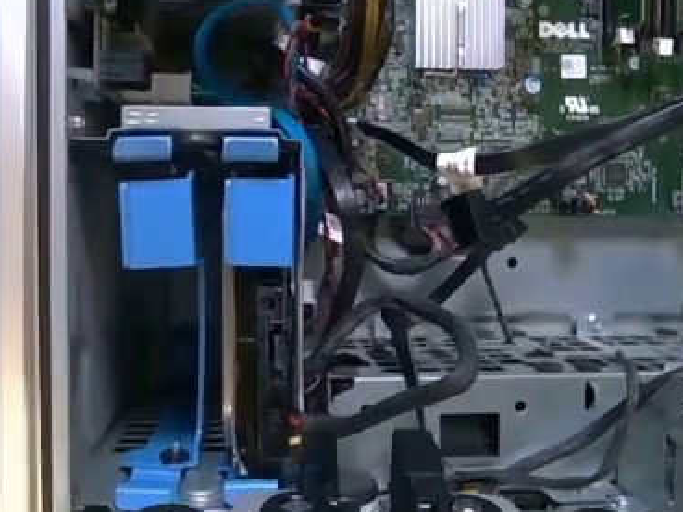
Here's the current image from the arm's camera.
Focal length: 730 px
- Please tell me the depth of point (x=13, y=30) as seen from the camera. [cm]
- Its depth is about 35.4 centimetres.
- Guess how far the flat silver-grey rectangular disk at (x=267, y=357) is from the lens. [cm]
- Estimated at 22.5 centimetres.
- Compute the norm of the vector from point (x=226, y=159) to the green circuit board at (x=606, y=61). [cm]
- They're about 23.6 centimetres apart.
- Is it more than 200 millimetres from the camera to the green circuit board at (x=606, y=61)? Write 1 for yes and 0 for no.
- 1
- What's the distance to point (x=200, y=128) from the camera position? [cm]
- Its depth is about 21.4 centimetres.
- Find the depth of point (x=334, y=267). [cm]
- I'd say 26.9 centimetres.
